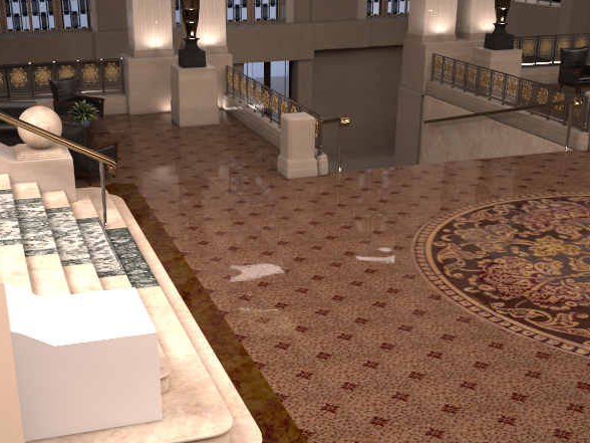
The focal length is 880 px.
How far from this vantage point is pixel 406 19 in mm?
25002

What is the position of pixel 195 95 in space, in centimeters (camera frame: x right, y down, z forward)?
(-171, -213, 1532)

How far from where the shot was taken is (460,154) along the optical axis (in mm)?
17099

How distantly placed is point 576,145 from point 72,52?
43.3 feet

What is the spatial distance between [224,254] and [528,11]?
647 inches

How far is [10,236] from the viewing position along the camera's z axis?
7.81 m

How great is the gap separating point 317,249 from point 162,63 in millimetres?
7857

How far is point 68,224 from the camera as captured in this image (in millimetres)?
8941

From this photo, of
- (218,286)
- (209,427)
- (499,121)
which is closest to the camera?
(209,427)

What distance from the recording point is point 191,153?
13.6 meters

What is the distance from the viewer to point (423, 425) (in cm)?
620

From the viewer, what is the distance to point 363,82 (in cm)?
2575

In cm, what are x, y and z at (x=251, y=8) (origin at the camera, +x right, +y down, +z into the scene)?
(-119, -566, 2435)

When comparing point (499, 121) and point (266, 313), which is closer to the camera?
point (266, 313)

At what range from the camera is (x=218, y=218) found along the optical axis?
1061cm

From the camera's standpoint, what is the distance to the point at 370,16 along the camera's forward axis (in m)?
25.6

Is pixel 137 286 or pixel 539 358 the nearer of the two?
pixel 539 358

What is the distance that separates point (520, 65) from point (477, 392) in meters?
11.8

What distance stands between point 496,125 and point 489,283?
762cm

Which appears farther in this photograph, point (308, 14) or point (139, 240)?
point (308, 14)

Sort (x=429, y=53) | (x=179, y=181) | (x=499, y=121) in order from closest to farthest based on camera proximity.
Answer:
1. (x=179, y=181)
2. (x=499, y=121)
3. (x=429, y=53)

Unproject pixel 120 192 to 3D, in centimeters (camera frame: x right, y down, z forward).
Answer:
(-229, -38, 1163)

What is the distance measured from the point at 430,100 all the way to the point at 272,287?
1031 cm
